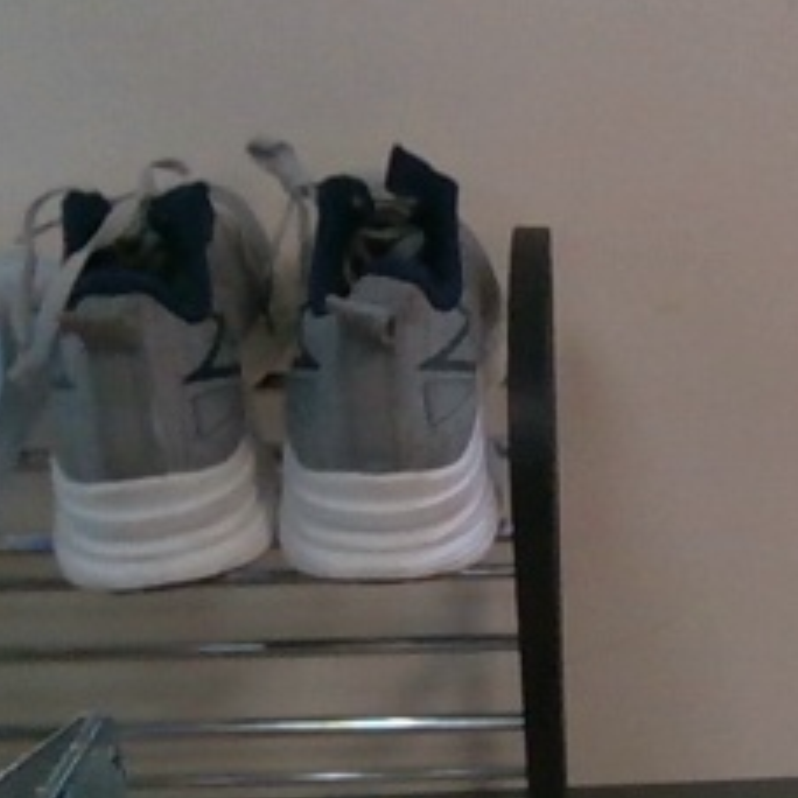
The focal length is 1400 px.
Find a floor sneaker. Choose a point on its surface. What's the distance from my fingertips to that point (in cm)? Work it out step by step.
Where the fingertips would meet: pixel (700, 767), depth ~ 10.0 cm
Floor sneaker: pixel (159, 295), depth ~ 50.6 cm
Ahead = object depth - fingertip depth = 50.6 - 10.0 = 40.6 cm
Right of the fingertips ~ -16.5 cm
Down from the fingertips ~ -8.0 cm
Straight-line distance = sqrt(ahead**2 + right**2 + down**2) = sqrt(40.6**2 + (-16.5)**2 + (-8.0)**2) = 44.5 cm
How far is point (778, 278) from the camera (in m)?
0.687
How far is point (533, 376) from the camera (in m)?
0.528
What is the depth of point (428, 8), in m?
0.601
